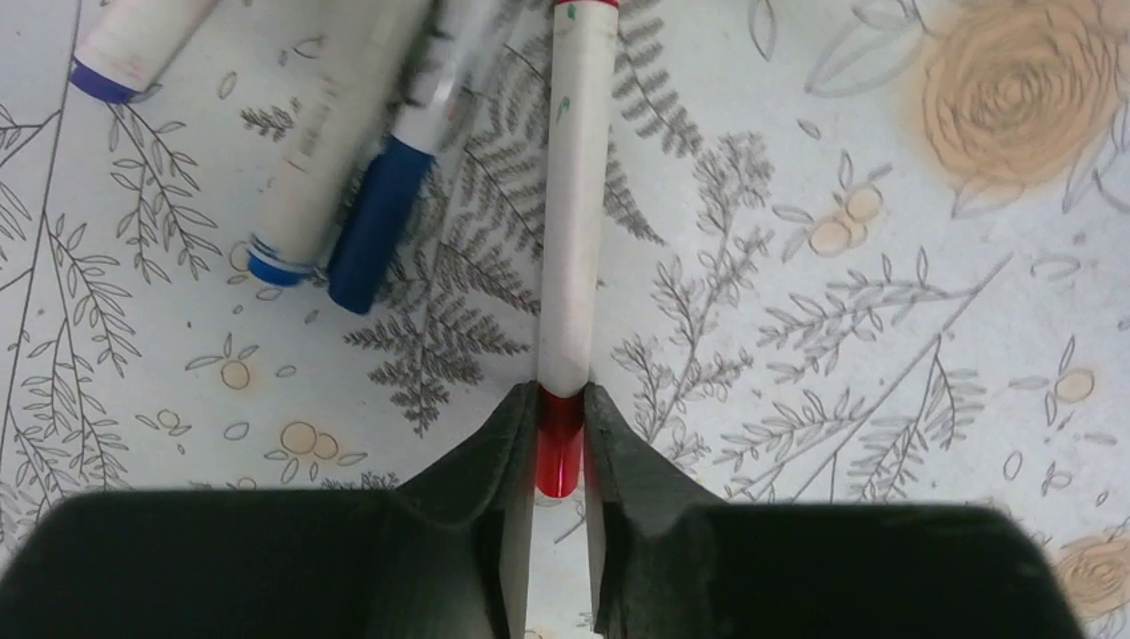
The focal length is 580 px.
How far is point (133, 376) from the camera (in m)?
0.157
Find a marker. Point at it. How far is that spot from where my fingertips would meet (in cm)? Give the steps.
Where the fingertips would meet: at (559, 398), depth: about 14.9 cm
Marker: at (576, 200), depth: about 12.9 cm
Ahead = object depth - fingertip depth = 12.9 - 14.9 = -2.0 cm
Right of the fingertips: about 0.4 cm
Down from the fingertips: about -4.7 cm
Straight-line distance = sqrt(ahead^2 + right^2 + down^2) = sqrt((-2.0)^2 + 0.4^2 + (-4.7)^2) = 5.1 cm
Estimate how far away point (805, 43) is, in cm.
12.2
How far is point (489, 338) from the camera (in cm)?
14.8
